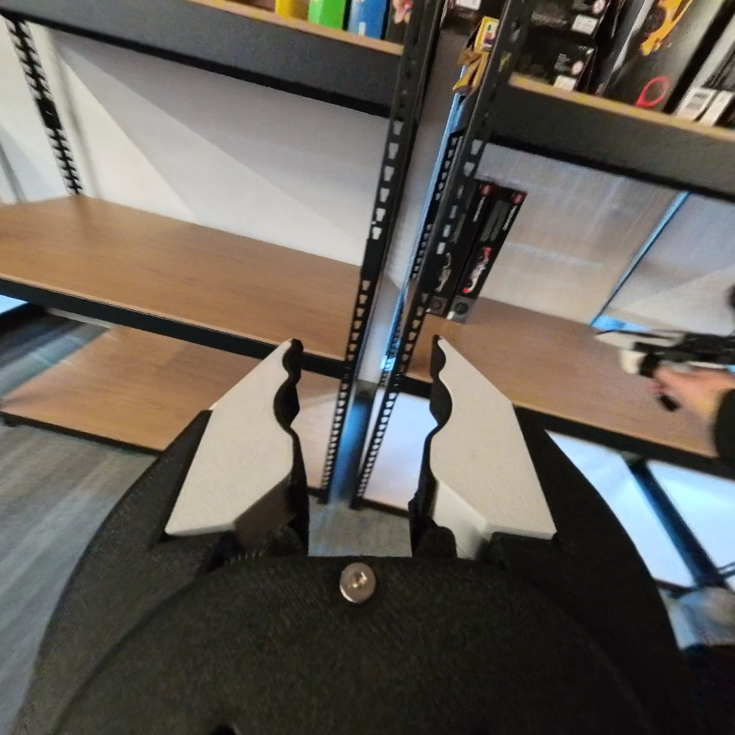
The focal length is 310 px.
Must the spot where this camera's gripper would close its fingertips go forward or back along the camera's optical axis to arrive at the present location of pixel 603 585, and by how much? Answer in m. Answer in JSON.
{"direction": "back", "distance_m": 0.100}

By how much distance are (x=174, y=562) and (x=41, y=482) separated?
4.715 feet

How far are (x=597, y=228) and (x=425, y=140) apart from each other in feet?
2.11

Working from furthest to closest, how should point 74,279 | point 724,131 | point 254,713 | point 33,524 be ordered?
point 33,524, point 74,279, point 724,131, point 254,713

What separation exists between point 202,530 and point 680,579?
5.434 feet

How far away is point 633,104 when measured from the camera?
1.464 ft

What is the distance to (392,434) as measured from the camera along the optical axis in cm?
133.1

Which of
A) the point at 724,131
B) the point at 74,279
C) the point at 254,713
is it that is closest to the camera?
the point at 254,713

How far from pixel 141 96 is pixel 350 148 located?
2.295ft

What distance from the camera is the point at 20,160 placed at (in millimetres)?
1182

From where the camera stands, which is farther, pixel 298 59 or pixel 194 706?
pixel 298 59

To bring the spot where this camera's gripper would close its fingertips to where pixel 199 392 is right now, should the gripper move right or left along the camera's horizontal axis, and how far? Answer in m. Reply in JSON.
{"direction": "left", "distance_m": 0.704}

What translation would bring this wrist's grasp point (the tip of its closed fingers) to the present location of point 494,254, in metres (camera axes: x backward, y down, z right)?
(-0.685, -0.293, 0.346)

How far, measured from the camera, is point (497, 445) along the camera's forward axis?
0.08 m

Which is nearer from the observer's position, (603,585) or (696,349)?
(603,585)

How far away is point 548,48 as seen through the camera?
433 mm

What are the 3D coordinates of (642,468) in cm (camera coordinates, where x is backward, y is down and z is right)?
(-147.4, 48.2, 131.5)

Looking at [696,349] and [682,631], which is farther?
[682,631]

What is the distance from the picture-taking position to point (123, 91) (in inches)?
39.22

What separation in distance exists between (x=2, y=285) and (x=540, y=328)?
4.948 feet

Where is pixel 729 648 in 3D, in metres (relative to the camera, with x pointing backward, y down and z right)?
(-0.299, 0.272, 0.351)

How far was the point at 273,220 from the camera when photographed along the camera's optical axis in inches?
45.72

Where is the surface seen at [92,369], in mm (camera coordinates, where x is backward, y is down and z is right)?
(-1273, 7, -1137)

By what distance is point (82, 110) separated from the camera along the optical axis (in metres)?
1.05

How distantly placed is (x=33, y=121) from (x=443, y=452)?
181.2cm

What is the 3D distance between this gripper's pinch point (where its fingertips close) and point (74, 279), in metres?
0.96

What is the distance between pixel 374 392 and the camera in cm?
156.8
